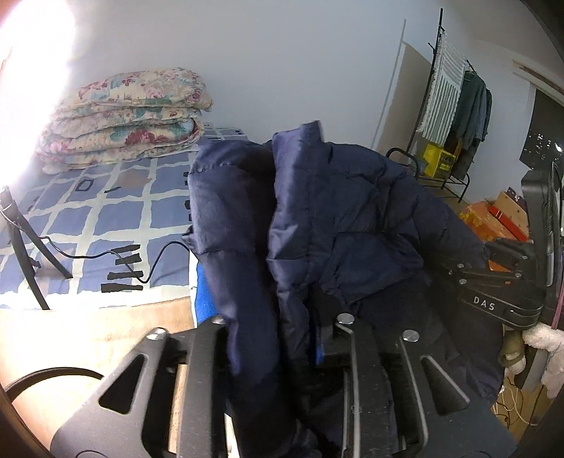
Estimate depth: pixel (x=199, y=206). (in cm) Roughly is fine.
9 cm
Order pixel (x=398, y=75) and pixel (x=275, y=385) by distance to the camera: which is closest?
pixel (x=275, y=385)
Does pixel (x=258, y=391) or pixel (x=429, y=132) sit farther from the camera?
pixel (x=429, y=132)
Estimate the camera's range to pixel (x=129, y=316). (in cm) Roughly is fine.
22 cm
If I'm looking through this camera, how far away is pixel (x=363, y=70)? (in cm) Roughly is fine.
118 cm
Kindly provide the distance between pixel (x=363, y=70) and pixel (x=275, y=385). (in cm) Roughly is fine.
172 cm
